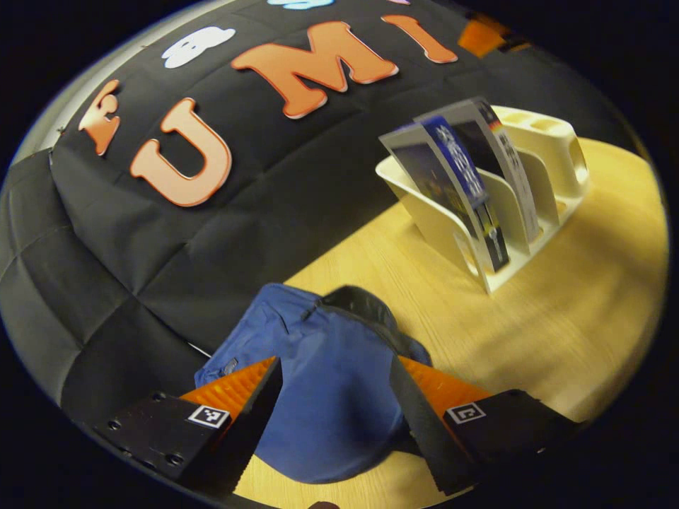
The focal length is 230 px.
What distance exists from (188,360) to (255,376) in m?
0.673

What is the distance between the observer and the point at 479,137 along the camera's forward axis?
0.223m

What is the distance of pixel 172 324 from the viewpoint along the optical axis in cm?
57.2

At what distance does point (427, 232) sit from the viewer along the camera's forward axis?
385mm

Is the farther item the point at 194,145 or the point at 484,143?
the point at 194,145

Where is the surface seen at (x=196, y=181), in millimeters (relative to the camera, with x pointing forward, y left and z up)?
(504, 391, 233)

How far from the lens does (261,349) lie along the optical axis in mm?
348

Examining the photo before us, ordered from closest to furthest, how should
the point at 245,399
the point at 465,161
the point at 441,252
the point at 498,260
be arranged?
the point at 245,399 → the point at 465,161 → the point at 498,260 → the point at 441,252

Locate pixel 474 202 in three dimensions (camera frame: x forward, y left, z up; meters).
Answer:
(0.226, -0.159, 0.070)

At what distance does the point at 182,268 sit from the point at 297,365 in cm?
58.0

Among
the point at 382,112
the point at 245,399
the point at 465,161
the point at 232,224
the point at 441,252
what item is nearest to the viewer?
the point at 245,399

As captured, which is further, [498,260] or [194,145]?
[194,145]

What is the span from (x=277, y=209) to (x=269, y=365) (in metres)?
0.548

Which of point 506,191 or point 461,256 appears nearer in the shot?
point 506,191

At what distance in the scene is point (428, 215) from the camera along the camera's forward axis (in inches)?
11.66

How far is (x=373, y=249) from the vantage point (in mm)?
565

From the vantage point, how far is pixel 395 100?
0.472 metres

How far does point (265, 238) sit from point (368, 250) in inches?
12.11

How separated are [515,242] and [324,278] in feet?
1.537

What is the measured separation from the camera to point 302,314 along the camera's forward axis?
1.196 feet

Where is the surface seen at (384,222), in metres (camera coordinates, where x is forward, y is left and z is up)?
(0.635, -0.129, 0.105)

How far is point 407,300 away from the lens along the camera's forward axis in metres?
0.366

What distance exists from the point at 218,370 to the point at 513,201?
566 mm
